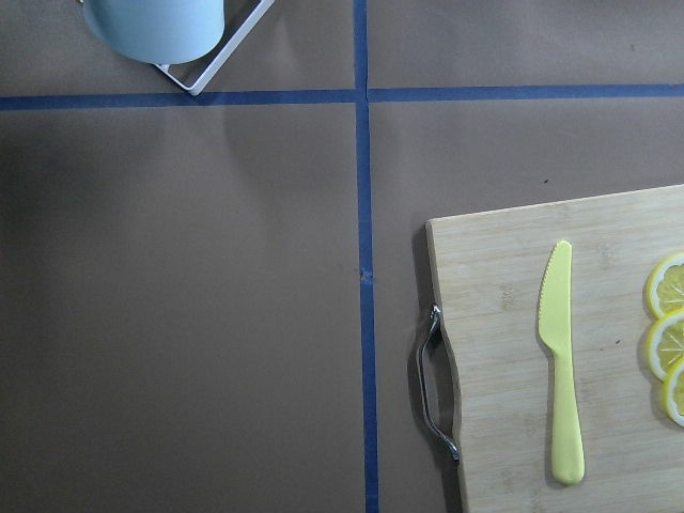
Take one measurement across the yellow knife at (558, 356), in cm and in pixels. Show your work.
True size ≈ 16.7 cm
Opposite edges: (552, 252), (566, 484)
Size in the image = √((566 − 552)² + (484 − 252)²) = 232 px
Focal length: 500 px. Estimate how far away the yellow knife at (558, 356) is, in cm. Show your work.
Depth = focal length × true size / size in the image = 500 × 16.7 / 232 = 36.0 cm
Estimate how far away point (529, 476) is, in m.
0.356
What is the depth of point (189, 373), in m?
0.363
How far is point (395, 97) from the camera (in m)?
0.368
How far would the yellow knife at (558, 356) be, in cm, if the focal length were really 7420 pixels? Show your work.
Depth = focal length × true size / size in the image = 7420 × 16.7 / 232 = 534.1 cm
